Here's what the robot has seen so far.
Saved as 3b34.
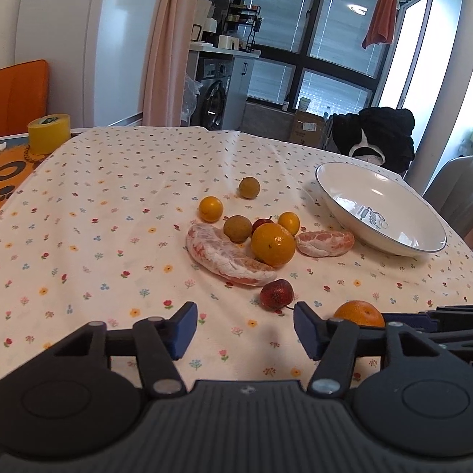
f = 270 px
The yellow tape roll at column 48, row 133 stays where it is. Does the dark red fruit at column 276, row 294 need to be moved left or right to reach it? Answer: left
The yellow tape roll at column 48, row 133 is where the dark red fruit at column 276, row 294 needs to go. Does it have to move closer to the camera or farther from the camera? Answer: farther
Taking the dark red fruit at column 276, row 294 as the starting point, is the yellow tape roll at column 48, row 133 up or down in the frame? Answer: up
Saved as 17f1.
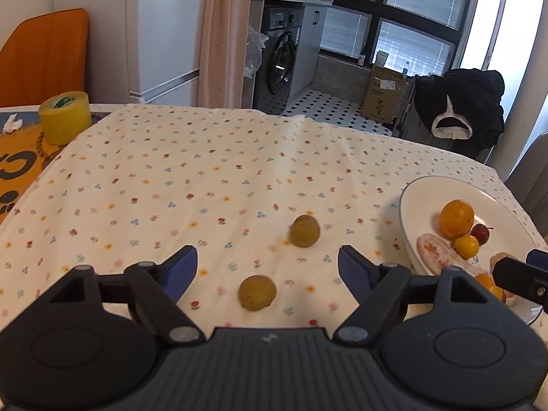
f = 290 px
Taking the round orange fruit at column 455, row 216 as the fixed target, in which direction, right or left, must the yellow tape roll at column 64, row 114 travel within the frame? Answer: right
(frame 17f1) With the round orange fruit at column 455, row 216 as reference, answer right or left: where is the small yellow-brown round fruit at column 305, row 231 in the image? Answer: left
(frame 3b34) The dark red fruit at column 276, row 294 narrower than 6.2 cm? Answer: Yes.
